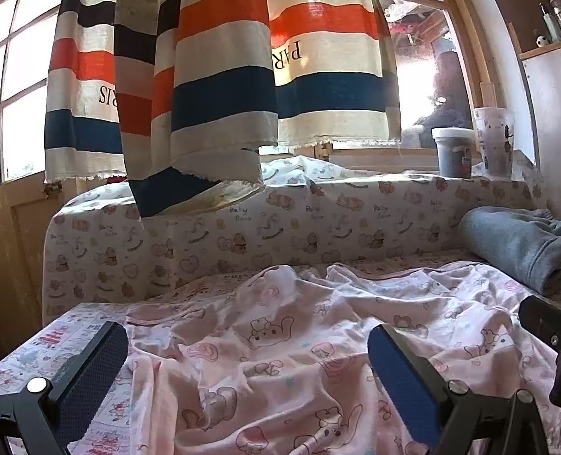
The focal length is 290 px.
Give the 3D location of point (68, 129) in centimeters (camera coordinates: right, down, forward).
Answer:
(-33.6, -16.7, 34.9)

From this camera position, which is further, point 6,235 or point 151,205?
point 6,235

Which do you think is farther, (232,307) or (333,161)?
(333,161)

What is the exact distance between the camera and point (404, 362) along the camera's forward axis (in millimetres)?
78

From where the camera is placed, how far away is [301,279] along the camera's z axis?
33.3cm

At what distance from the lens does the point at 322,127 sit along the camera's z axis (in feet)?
1.406

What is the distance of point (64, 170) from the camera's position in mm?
350

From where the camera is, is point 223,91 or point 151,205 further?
point 151,205

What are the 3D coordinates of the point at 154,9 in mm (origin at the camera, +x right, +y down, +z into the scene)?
(-203, -390, 357)

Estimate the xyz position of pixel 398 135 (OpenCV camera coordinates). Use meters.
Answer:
(0.198, -0.152, 0.431)

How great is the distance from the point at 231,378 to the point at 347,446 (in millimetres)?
99

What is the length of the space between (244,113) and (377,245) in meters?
0.330

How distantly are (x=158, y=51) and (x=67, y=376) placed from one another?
1.451 ft

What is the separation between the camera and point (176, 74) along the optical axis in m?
0.341

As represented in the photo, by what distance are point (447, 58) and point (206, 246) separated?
1.052m

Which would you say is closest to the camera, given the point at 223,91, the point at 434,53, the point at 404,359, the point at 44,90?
the point at 404,359

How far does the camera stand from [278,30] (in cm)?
42.5

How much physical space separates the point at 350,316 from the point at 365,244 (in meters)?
0.250

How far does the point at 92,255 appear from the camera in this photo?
47.2 centimetres

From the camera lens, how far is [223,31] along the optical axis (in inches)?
12.55

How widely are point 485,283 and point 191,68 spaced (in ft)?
1.597

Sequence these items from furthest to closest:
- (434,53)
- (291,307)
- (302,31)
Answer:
1. (434,53)
2. (302,31)
3. (291,307)

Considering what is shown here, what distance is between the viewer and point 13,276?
0.629 metres
